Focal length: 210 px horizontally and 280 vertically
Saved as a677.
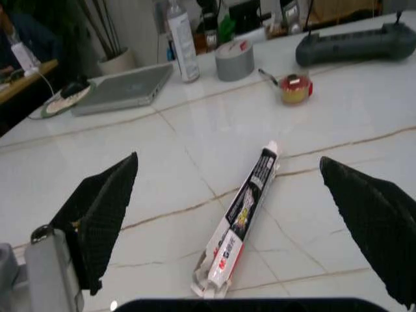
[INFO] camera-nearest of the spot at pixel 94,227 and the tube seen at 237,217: the spot at pixel 94,227
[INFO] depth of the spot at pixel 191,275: 25.6 cm
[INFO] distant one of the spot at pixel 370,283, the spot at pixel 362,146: the spot at pixel 362,146
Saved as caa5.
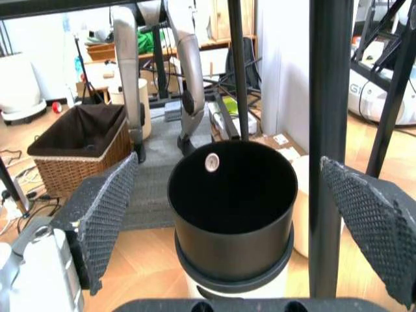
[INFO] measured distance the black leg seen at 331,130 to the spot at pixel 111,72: 224.6 cm
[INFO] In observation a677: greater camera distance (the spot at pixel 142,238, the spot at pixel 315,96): the spot at pixel 315,96
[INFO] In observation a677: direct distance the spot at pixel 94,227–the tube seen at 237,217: 20.0 cm
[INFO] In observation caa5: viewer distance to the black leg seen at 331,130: 28.1 cm
